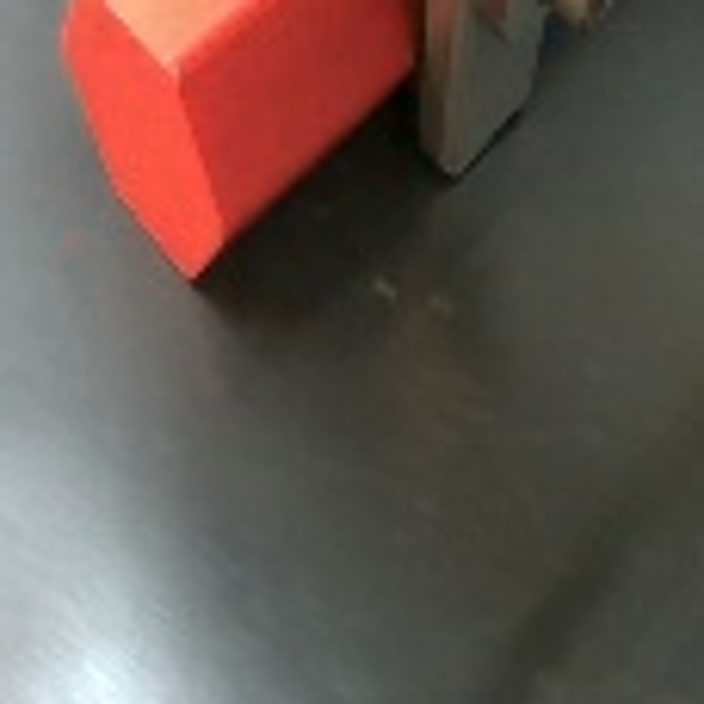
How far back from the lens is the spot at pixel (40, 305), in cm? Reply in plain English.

The z-distance from the camera to the spot at pixel (40, 305) is 12.6 centimetres.

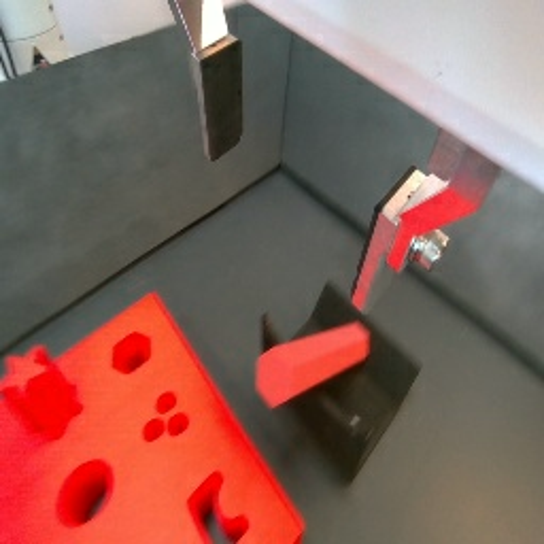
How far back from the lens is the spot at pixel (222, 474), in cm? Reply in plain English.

The z-distance from the camera to the spot at pixel (222, 474) is 25.7 centimetres.

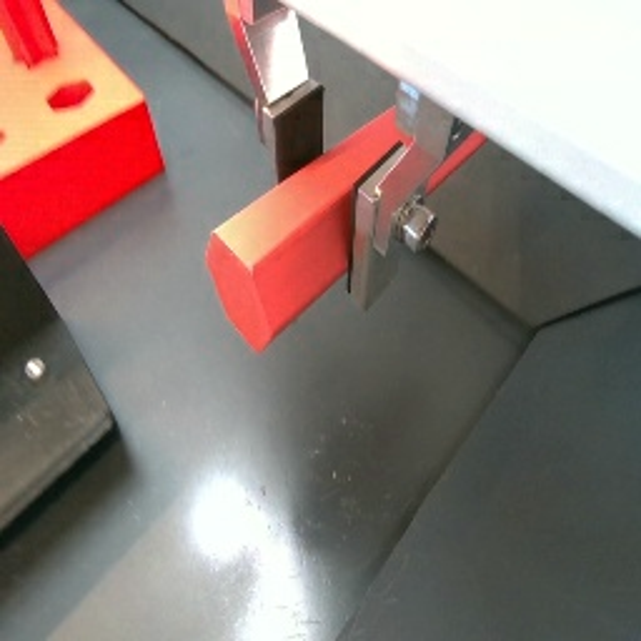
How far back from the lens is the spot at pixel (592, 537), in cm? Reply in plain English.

The z-distance from the camera to the spot at pixel (592, 537) is 13.3 centimetres.

